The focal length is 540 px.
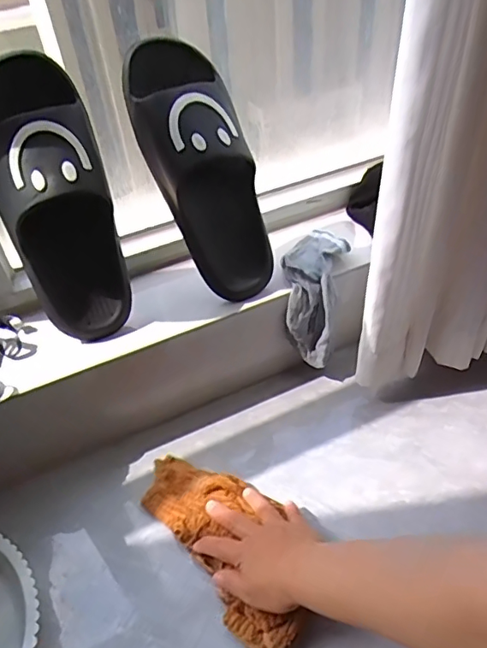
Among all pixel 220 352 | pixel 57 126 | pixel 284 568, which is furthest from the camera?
pixel 220 352

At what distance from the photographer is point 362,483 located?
57.0cm

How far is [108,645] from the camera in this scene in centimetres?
47.5

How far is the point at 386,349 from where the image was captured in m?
0.595

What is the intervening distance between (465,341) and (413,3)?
358 mm

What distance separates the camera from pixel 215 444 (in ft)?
2.089

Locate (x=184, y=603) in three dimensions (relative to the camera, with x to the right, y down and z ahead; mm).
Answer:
(-56, 267, 495)

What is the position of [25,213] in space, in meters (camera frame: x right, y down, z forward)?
(-0.206, -0.104, 0.516)

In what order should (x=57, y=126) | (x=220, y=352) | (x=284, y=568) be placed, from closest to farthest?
(x=284, y=568) < (x=57, y=126) < (x=220, y=352)

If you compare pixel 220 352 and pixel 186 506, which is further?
pixel 220 352

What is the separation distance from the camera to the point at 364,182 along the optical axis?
693 mm

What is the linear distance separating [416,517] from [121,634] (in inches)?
12.21

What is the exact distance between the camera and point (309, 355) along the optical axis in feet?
2.185

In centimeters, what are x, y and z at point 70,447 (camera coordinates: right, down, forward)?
(-20.9, 15.0, 64.2)

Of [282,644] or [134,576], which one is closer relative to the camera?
[282,644]

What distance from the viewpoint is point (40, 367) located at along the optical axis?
0.582 metres

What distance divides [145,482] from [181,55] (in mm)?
458

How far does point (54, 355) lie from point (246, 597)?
0.325 metres

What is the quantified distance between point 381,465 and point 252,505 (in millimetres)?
153

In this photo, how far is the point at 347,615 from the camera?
368mm

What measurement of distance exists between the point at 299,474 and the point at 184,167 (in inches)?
13.70

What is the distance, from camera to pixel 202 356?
68.4cm
